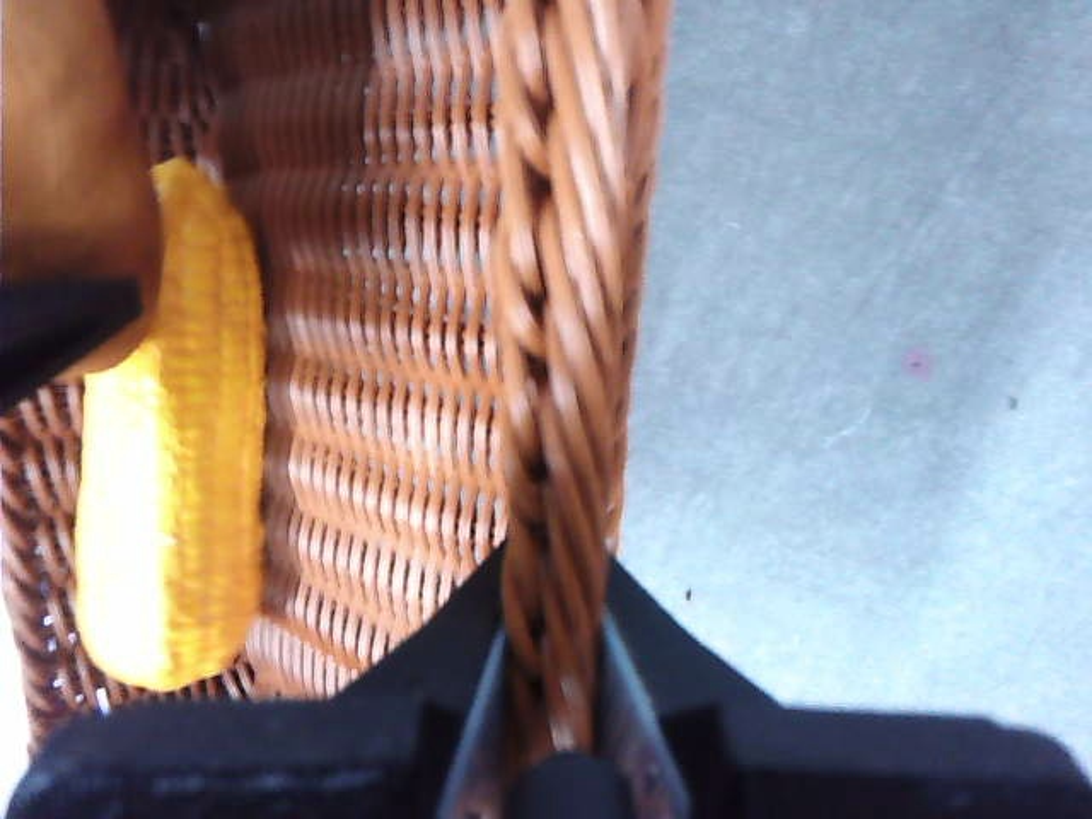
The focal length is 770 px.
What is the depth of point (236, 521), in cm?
20.3
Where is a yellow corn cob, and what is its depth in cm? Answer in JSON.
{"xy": [168, 524], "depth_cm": 19.3}
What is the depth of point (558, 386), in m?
0.093
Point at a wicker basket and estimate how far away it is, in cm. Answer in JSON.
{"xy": [347, 115], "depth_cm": 18.7}
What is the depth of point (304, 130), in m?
0.194
